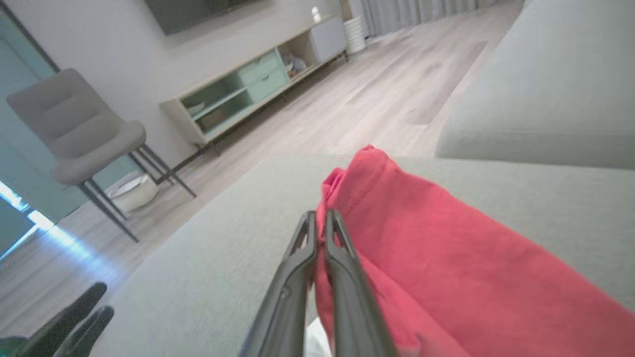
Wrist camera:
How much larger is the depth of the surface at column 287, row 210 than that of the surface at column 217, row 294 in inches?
Depth difference is 2.9 in.
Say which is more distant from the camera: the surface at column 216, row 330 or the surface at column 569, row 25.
the surface at column 569, row 25
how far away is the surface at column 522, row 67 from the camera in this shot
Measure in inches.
Close to 19.1 in.
